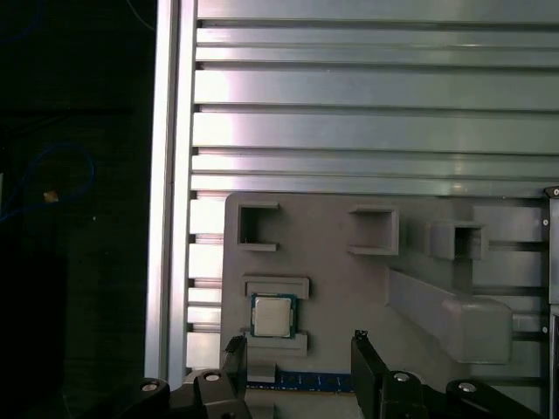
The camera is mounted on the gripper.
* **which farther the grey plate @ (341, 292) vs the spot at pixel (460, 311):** The grey plate @ (341, 292)
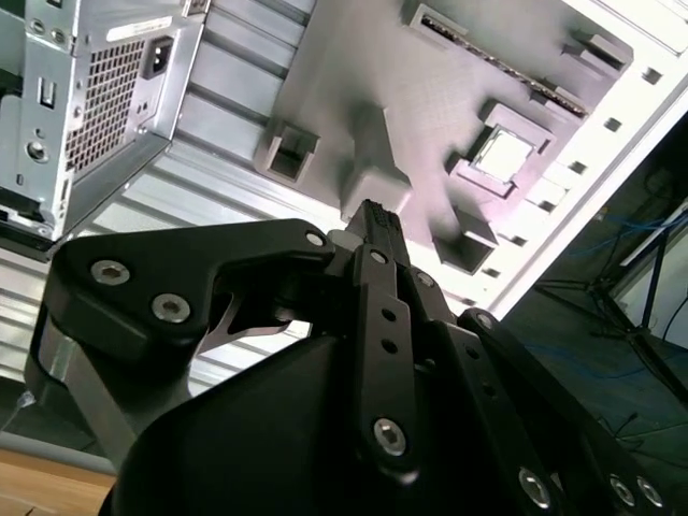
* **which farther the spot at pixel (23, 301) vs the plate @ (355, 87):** The spot at pixel (23, 301)
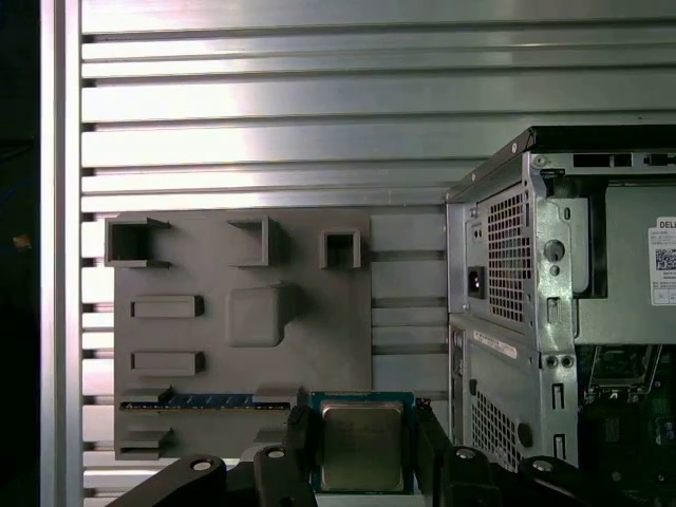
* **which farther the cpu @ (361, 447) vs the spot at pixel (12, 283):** The spot at pixel (12, 283)
